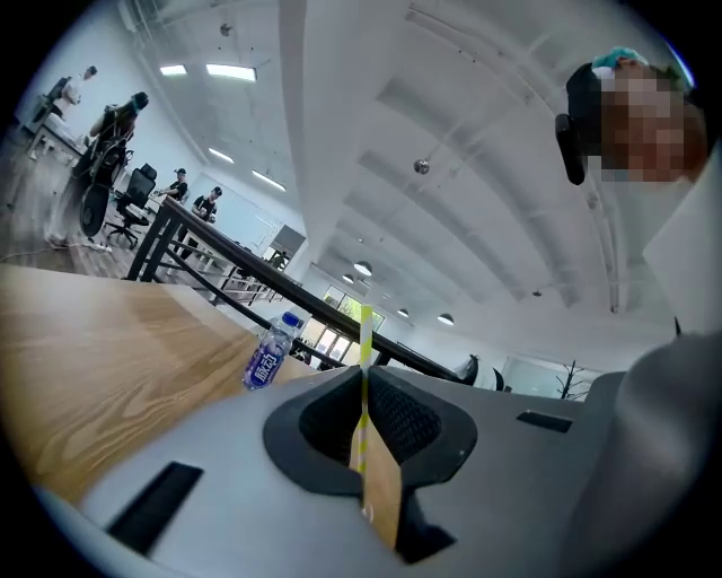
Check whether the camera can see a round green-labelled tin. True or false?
False.
what depth is the spot at pixel x=456, y=191 at
2.62 m.
How far is the spot at pixel x=290, y=322 to the bottle at x=269, y=357?
0.09 m.
How far away does the spot at pixel x=392, y=381 sit from the point where this was shot?
0.08 m.
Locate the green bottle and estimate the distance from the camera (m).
Not in frame.
